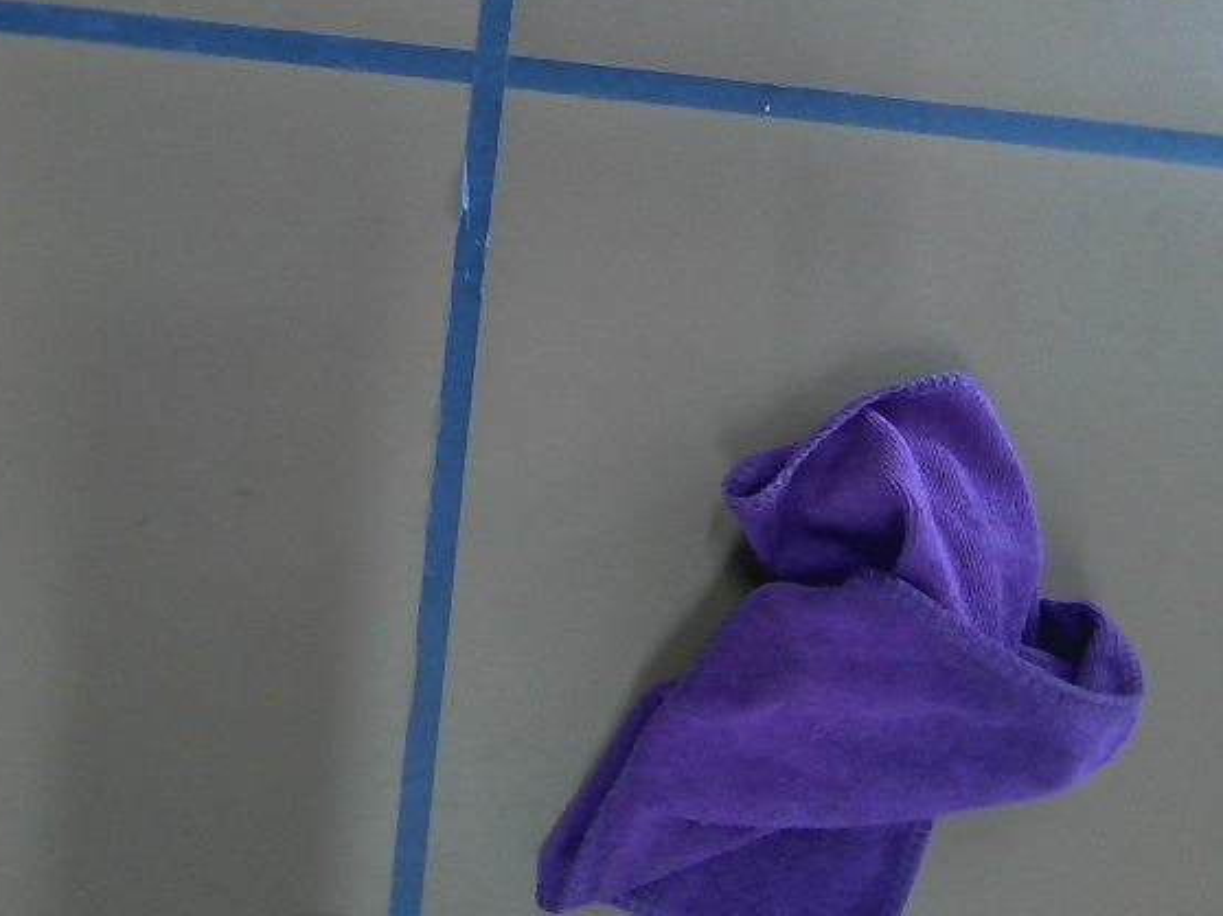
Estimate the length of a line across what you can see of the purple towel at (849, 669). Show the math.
Real size ≈ 17.8 cm
Opposite edges: (543, 846), (1041, 559)
Size in pixels = √((1041 - 543)² + (846 - 559)²) = 575 px
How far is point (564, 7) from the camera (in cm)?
31.5
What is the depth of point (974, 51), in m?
0.322
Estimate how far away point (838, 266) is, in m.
0.323
